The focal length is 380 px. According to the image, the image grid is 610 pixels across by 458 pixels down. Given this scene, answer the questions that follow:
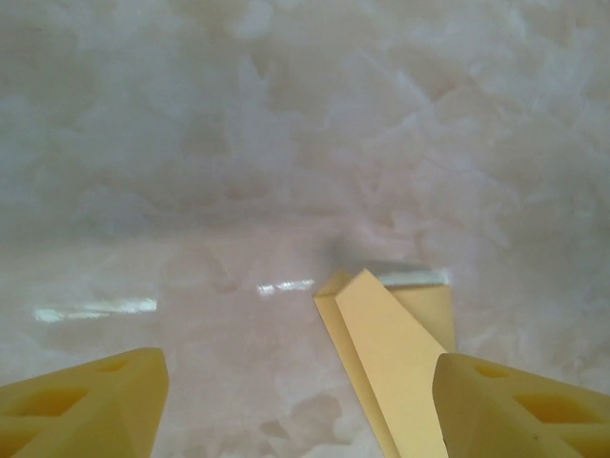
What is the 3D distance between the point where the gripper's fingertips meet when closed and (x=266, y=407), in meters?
0.100

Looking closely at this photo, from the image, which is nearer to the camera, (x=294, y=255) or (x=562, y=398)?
(x=562, y=398)

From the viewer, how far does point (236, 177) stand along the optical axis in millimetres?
183

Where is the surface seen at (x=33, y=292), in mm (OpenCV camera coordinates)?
(-117, 26, 163)

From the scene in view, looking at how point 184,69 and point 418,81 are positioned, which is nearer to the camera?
point 184,69

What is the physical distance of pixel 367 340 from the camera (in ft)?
0.514

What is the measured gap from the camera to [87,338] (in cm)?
16.6

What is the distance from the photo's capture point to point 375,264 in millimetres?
194

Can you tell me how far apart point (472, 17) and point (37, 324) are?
0.277 meters

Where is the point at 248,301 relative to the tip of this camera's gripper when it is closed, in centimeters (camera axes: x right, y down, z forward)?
(-2.5, -0.1, 8.7)

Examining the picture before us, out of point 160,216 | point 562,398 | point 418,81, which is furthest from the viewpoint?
point 418,81

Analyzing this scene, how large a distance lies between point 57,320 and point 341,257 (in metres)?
0.134

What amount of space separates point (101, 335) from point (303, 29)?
0.590ft

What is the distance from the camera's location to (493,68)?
21.6 cm

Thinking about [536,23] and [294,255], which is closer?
[294,255]

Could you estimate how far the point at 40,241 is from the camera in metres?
0.165

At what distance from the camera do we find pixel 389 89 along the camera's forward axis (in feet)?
0.662

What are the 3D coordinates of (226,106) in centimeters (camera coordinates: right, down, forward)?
(-3.6, -6.2, 18.5)

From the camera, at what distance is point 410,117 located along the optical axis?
20.3 centimetres

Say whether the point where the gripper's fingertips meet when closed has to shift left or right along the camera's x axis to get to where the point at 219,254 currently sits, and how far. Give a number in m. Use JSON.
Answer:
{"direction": "left", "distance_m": 0.039}

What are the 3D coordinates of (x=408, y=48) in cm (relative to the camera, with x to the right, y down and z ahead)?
(6.1, -10.2, 20.6)

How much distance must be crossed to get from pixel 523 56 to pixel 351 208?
144 mm

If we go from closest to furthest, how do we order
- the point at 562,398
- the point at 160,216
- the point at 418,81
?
the point at 562,398 → the point at 160,216 → the point at 418,81

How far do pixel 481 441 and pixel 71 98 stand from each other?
200mm

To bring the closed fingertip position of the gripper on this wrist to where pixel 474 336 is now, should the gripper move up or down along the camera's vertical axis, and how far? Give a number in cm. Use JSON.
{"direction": "down", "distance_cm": 2.2}

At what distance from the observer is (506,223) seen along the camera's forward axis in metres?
0.210

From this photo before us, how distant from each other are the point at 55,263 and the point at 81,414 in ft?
0.422
